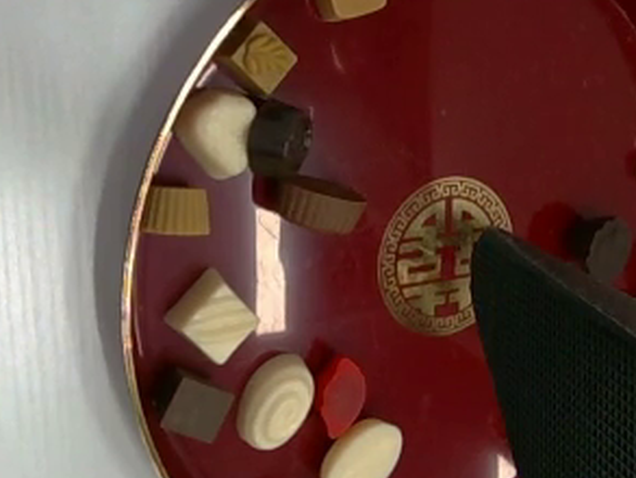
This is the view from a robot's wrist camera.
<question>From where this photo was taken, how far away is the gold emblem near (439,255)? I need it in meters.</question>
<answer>0.376</answer>
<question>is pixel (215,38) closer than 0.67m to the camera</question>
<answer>yep</answer>
